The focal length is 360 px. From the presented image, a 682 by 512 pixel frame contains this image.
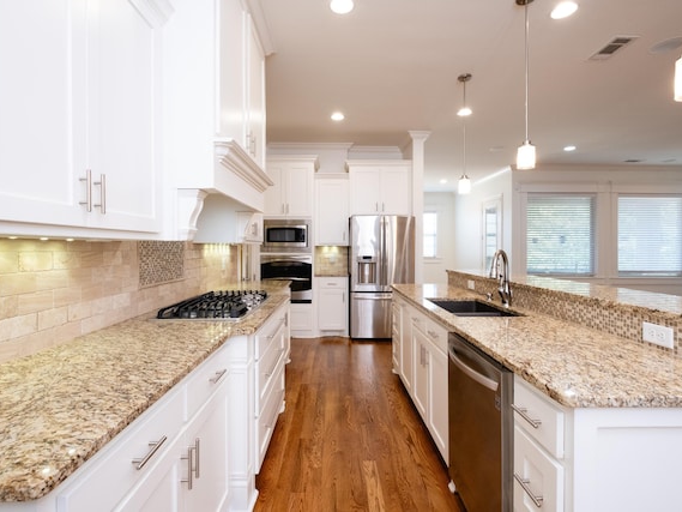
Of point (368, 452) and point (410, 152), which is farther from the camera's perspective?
point (410, 152)

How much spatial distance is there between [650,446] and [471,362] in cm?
61

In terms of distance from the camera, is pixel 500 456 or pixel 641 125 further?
pixel 641 125

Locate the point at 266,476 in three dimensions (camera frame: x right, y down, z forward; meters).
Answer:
(-0.41, 1.23, 2.02)

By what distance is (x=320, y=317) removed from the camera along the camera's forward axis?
514 centimetres

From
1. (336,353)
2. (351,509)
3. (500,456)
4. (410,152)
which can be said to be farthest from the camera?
(410,152)

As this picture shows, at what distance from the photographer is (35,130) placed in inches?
35.3

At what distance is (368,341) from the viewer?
5004 mm

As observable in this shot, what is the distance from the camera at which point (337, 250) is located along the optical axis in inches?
216

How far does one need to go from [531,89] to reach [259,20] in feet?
9.11

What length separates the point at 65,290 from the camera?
1417mm

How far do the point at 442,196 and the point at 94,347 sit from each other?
9380 mm

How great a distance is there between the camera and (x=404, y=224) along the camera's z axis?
4.98 m

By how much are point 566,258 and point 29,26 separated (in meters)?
8.06

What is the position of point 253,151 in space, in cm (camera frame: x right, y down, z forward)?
(-56, -67, 233)

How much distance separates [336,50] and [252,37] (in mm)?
856

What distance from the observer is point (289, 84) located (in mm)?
3568

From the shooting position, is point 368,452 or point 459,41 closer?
point 368,452

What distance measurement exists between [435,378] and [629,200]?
7226 mm

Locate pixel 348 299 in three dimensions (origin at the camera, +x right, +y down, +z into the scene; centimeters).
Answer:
(10, 61, 516)

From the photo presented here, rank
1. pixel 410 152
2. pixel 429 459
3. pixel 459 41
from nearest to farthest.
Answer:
pixel 429 459
pixel 459 41
pixel 410 152

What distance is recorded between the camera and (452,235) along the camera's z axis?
32.1 ft

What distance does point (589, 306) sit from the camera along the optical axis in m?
1.76
